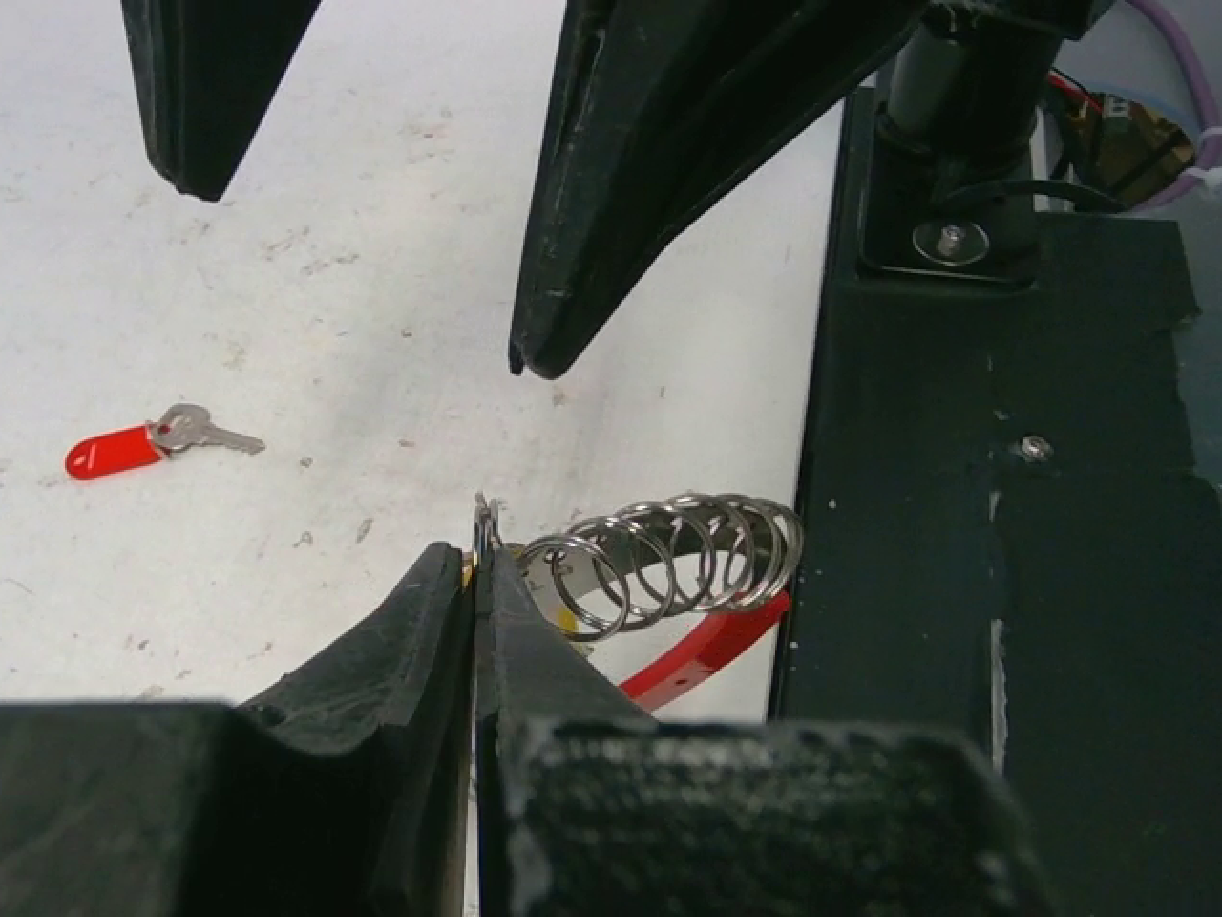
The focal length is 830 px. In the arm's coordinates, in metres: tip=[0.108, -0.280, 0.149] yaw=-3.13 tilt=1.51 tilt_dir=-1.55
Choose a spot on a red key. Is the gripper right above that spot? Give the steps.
Red key: pixel (165, 436)
Spot straight below the gripper: (543, 776)
Error right in the image: about -0.163 m
Error up in the image: about 0.148 m
Image right, in the arm's axes = (cos(yaw), sin(yaw)) = (cos(-3.13), sin(-3.13)) = (-1.000, -0.012)
Image up, in the arm's axes = (-sin(yaw), cos(yaw)) = (0.012, -1.000)
Move = error right * image right + error up * image up = -0.163 * (-1.000, -0.012) + 0.148 * (0.012, -1.000) = (0.165, -0.146) m
Goal = tip + move = (0.108, -0.280) + (0.165, -0.146) = (0.273, -0.426) m
Distance to move = sqrt(0.165^2 + (-0.146)^2) = 0.220 m
Lined up (within 0.02 m)? 0.220 >= 0.02, so no
